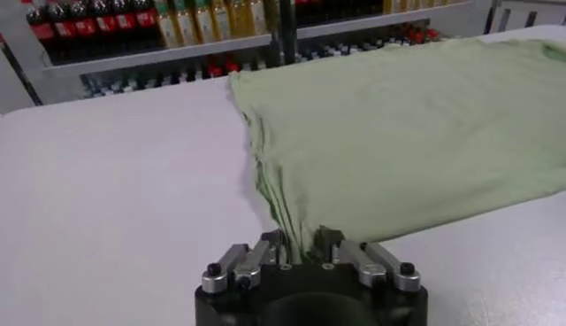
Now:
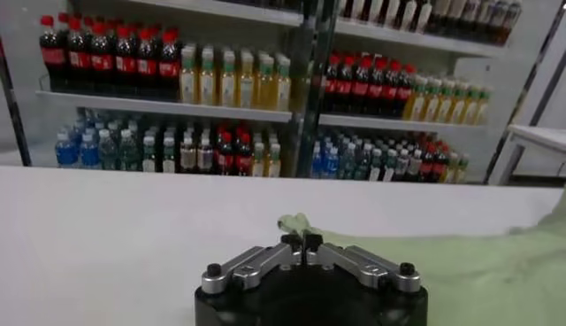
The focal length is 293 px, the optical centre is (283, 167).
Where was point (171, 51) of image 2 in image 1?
[142, 0]
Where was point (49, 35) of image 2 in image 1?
[33, 12]
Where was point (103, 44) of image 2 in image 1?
[81, 9]
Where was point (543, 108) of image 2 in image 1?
out of view
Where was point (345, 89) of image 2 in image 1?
out of view
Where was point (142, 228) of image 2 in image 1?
[139, 120]
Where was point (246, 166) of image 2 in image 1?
hidden
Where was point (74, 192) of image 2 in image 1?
[88, 112]
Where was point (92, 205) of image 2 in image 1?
[102, 115]
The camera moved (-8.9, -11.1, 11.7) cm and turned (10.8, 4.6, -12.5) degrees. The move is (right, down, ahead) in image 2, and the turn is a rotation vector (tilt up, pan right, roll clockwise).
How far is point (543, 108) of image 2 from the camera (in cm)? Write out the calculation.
Same point in image 1: out of view, so can't triangulate
Depth ≈ 227.7 cm
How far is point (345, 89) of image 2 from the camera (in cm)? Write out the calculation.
Same point in image 1: out of view, so can't triangulate
Depth ≈ 120.1 cm
